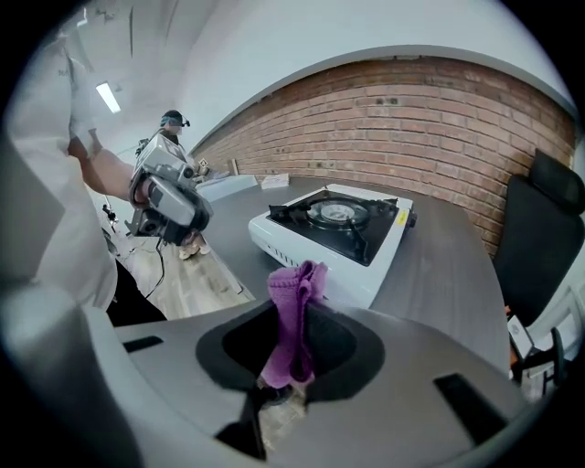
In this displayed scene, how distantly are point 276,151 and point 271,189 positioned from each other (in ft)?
1.772

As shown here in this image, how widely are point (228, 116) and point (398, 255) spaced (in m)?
1.790

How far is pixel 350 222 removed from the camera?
0.696 ft

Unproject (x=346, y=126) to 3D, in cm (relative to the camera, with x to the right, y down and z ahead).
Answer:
(31.9, -59.5, 64.2)

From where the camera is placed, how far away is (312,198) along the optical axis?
34.9cm

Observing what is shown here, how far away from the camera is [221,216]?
1.825 feet

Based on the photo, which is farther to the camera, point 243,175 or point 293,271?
point 243,175

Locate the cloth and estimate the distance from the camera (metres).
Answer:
(293, 320), 0.091 metres

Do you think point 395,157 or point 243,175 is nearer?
point 395,157

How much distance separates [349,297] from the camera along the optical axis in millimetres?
143

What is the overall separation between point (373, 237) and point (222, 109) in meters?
1.825

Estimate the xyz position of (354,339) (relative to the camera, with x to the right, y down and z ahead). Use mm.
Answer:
(30, 52, 53)

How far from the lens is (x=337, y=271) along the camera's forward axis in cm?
15.6

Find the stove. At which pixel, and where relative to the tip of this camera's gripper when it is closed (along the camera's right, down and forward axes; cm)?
(334, 225), offset (8.0, -6.3, 12.0)

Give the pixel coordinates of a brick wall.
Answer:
(430, 110)

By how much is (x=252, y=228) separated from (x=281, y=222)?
0.067 metres

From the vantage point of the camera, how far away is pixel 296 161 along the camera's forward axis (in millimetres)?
1007

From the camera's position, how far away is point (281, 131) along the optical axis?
957mm

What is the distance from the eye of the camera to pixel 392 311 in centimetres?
16.6
